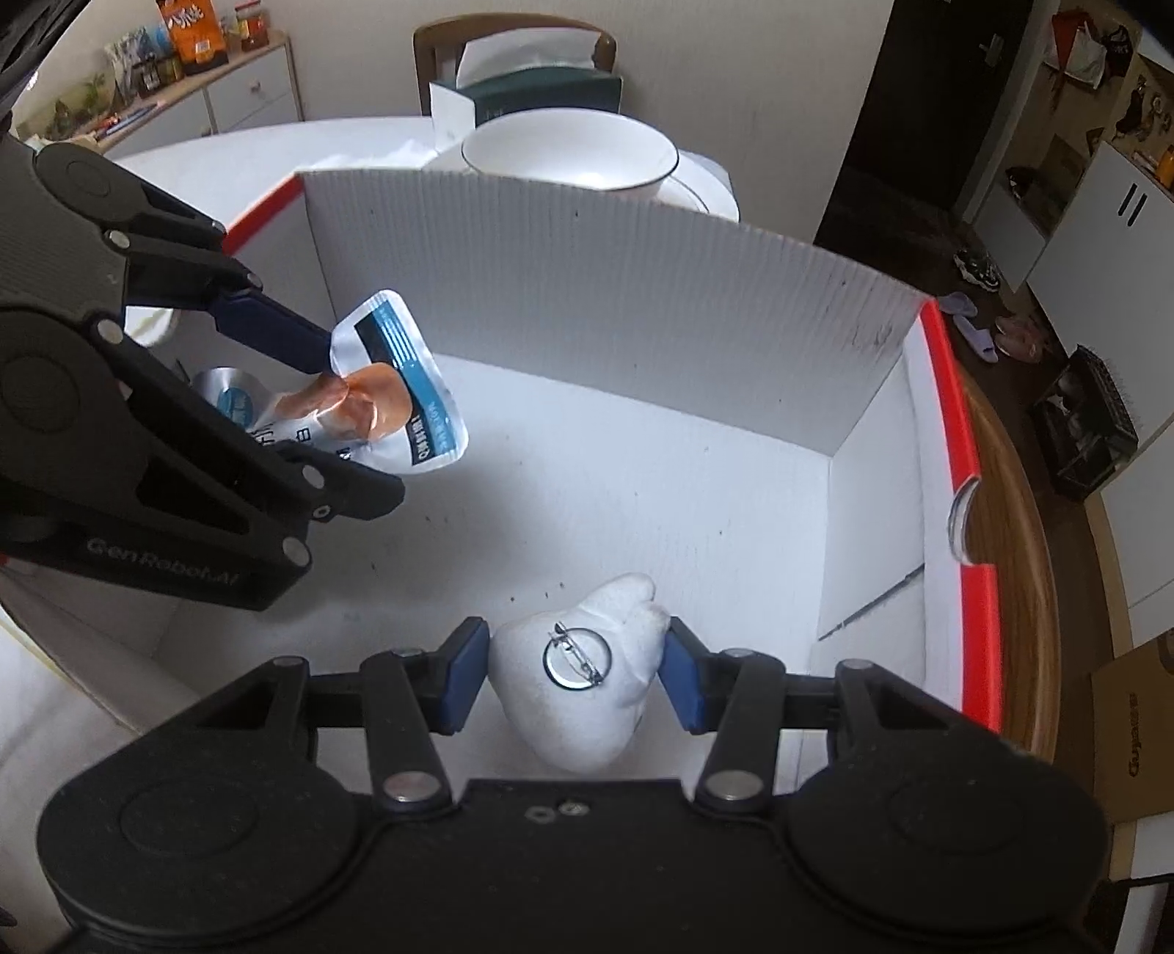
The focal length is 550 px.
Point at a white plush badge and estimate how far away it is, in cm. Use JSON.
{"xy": [572, 674], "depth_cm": 13.2}
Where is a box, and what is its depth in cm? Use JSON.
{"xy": [540, 87], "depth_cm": 34.7}
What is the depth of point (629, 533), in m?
0.233
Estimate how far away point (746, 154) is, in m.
0.977
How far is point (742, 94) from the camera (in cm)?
85.6
